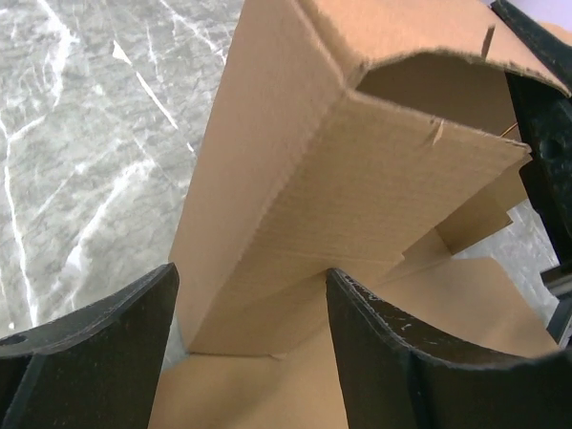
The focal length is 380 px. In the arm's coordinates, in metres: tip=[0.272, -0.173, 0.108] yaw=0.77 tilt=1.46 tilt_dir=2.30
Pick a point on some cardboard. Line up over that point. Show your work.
Cardboard: at (363, 112)
Spot straight below the gripper: (250, 276)
Gap right in the image ≈ -0.004 m
Gap up in the image ≈ 0.003 m
Image right, in the arm's axes = (cos(yaw), sin(yaw)) = (cos(0.77), sin(0.77)) = (0.718, 0.696)
Image up, in the arm's axes = (-sin(yaw), cos(yaw)) = (-0.696, 0.718)
Move = gap right · image right + gap up · image up = -0.004 · (0.718, 0.696) + 0.003 · (-0.696, 0.718) = (-0.005, -0.001) m
New position = tip + move = (0.272, -0.173) + (-0.005, -0.001) = (0.267, -0.174) m
Distance to move = √((-0.005)² + (-0.001)²) = 0.005 m
Lined up before moving (within 0.02 m)? 0.005 < 0.02, so yes
